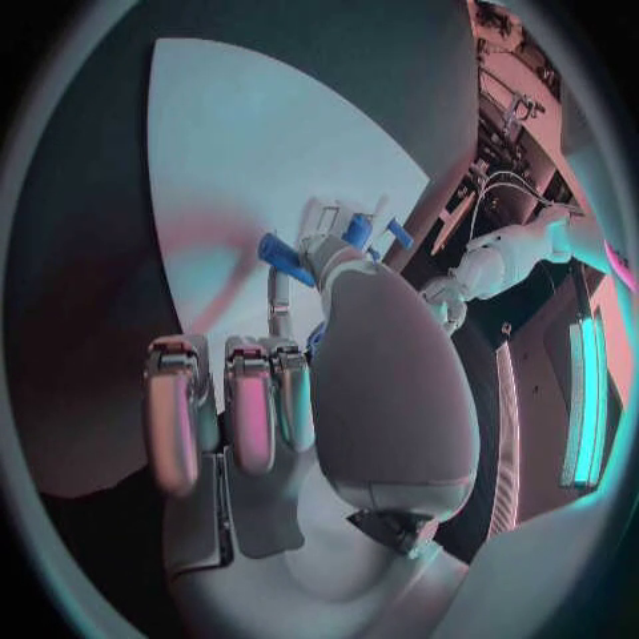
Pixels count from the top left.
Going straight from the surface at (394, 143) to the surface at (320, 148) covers 4 in.
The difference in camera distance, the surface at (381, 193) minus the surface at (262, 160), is 4 in.
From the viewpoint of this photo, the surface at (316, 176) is 5 in away.
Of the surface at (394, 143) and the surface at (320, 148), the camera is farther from the surface at (394, 143).
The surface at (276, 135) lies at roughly 3 in from the camera.
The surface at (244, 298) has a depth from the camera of 6 in.
